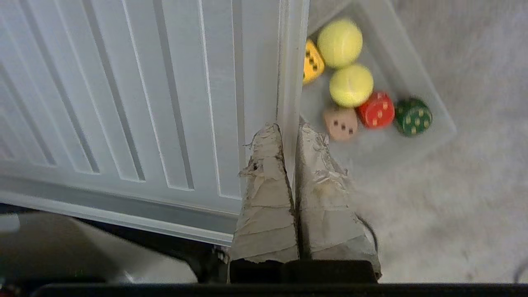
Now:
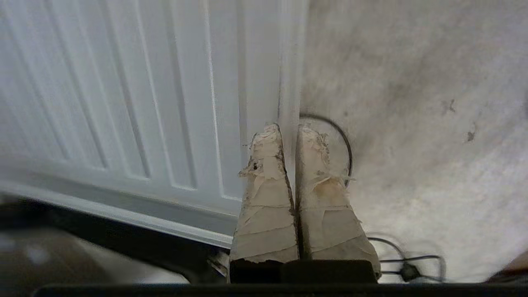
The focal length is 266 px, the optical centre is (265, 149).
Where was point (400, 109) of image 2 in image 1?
[430, 239]
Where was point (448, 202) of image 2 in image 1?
out of view
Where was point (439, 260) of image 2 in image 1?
out of view
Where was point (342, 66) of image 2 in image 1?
[406, 198]
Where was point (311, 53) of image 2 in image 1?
[389, 181]
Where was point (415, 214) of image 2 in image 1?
out of view
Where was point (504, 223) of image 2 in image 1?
out of view
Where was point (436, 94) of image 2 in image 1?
[461, 237]
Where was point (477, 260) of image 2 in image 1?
out of view
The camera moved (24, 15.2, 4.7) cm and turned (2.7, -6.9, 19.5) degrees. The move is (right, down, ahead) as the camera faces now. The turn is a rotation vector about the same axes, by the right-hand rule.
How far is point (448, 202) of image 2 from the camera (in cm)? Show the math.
Match in image 1: out of view, so can't triangulate
Depth ≈ 55.9 cm
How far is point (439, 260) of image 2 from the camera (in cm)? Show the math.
Match in image 1: out of view, so can't triangulate
Depth ≈ 62.3 cm
